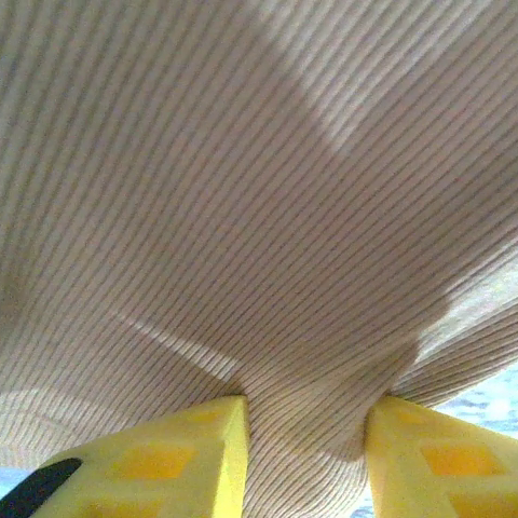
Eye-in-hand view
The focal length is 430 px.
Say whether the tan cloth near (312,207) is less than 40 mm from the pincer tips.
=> nope
